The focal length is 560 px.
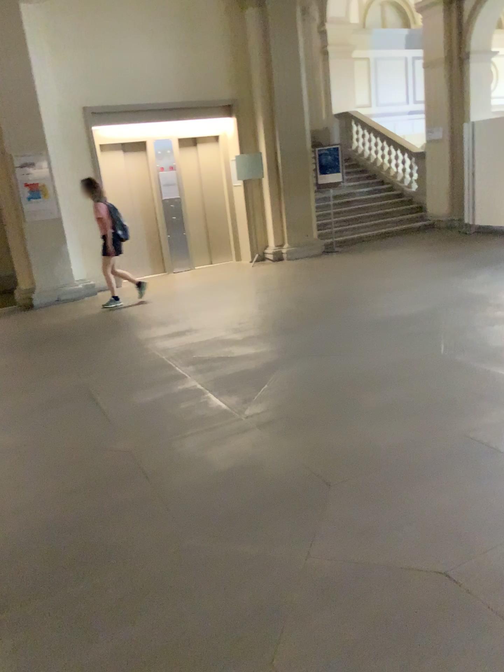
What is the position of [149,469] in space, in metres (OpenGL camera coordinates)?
(-0.55, -0.76, -3.01)

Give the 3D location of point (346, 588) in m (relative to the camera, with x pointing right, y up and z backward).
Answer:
(0.35, -0.94, -2.01)

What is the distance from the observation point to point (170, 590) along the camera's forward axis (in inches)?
82.4

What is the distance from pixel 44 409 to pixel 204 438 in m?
1.43

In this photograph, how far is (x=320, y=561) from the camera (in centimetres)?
216

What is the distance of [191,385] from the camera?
13.7 feet

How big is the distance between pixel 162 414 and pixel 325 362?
1.35m

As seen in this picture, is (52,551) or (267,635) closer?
(267,635)

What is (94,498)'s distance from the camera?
2789 millimetres

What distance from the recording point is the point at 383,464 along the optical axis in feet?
9.18

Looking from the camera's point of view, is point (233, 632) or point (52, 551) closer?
point (233, 632)

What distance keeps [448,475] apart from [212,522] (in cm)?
113

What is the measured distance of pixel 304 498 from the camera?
259cm

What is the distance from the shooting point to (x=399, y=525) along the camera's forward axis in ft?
7.62

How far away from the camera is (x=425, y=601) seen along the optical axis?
191 centimetres

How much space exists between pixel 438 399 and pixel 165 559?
2.01m

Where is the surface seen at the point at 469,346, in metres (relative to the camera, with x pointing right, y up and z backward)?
(1.71, -0.14, -4.34)

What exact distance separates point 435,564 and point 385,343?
8.61ft

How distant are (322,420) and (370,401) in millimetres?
379

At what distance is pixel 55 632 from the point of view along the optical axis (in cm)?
196
